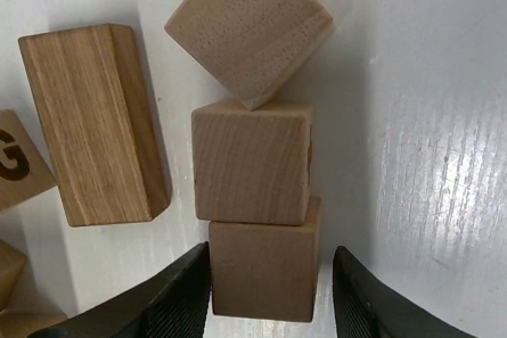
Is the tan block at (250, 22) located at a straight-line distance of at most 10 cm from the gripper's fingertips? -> yes
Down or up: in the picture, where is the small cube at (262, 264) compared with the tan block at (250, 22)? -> down
